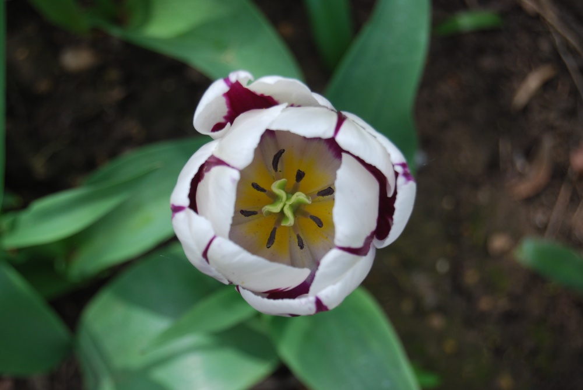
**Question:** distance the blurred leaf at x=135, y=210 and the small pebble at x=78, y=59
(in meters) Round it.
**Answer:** 0.10m

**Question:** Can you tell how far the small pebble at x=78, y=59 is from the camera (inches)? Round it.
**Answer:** 13in

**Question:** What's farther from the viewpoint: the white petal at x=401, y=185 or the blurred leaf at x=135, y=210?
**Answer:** the blurred leaf

